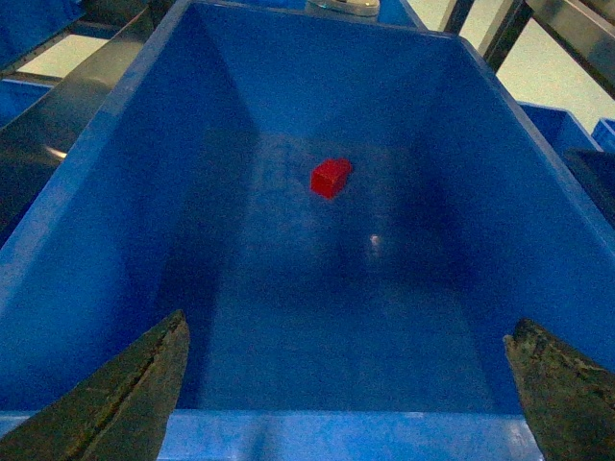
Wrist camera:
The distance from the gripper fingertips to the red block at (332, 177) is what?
I'd put it at 0.392m.
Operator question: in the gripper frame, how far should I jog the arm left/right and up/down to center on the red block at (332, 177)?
You'd move 0.008m right and 0.104m down.
